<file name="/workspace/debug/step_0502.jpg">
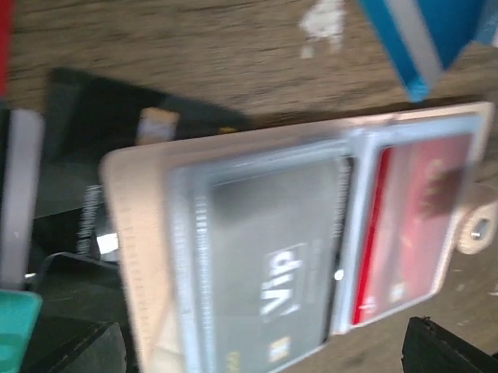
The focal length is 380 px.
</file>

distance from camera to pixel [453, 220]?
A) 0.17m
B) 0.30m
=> A) 0.17m
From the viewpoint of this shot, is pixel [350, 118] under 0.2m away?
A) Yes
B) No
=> A) Yes
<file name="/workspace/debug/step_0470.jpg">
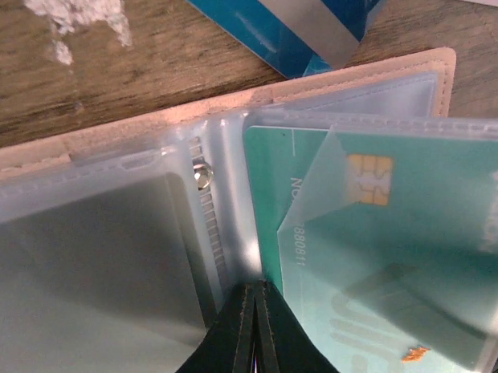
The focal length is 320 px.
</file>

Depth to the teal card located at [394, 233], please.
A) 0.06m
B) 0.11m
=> A) 0.06m
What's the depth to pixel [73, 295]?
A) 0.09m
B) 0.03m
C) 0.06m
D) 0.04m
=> C) 0.06m
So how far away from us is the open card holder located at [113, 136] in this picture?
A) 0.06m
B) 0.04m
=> A) 0.06m
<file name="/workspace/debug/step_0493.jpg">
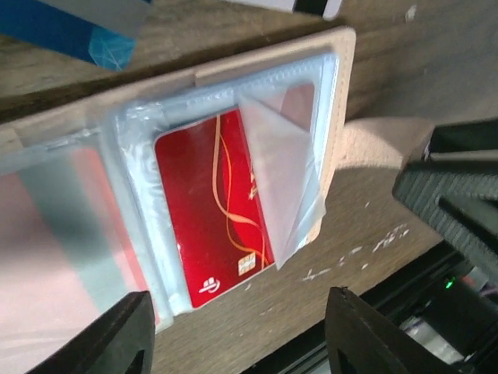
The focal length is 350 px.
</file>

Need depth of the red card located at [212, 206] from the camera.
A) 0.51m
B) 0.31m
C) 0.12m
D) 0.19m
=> C) 0.12m
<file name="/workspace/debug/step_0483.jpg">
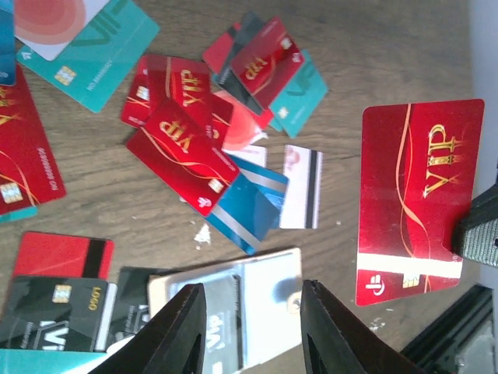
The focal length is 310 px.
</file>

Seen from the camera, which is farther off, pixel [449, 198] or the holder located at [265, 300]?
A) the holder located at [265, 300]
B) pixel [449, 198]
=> A) the holder located at [265, 300]
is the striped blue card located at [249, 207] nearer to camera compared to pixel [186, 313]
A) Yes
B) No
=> B) No
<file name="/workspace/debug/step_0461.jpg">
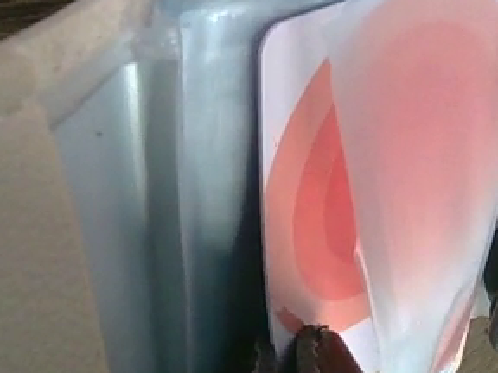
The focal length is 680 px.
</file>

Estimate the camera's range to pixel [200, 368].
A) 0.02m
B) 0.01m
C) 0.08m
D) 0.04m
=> C) 0.08m
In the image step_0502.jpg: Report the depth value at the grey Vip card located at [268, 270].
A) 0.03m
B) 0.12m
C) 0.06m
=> B) 0.12m
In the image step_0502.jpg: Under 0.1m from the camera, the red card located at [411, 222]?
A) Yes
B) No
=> B) No
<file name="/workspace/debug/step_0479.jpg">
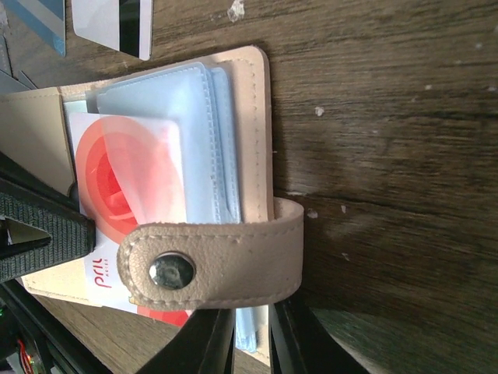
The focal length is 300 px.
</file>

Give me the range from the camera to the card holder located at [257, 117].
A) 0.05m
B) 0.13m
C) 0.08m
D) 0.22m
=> C) 0.08m
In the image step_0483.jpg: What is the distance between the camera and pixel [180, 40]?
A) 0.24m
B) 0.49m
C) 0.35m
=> A) 0.24m
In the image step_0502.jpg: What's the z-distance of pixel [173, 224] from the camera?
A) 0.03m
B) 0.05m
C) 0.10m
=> C) 0.10m
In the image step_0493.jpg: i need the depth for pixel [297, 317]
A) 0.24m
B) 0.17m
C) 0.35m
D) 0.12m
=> A) 0.24m
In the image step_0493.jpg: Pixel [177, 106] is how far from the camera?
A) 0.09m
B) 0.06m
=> A) 0.09m
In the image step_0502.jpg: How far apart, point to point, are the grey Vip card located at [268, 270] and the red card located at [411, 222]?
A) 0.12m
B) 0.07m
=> B) 0.07m
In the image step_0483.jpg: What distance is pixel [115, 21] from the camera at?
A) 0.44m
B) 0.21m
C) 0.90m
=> B) 0.21m
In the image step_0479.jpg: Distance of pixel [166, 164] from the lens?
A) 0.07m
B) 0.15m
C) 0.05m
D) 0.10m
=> D) 0.10m
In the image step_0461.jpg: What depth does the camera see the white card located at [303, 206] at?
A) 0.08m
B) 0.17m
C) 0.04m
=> A) 0.08m
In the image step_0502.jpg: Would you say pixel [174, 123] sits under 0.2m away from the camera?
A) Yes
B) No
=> A) Yes
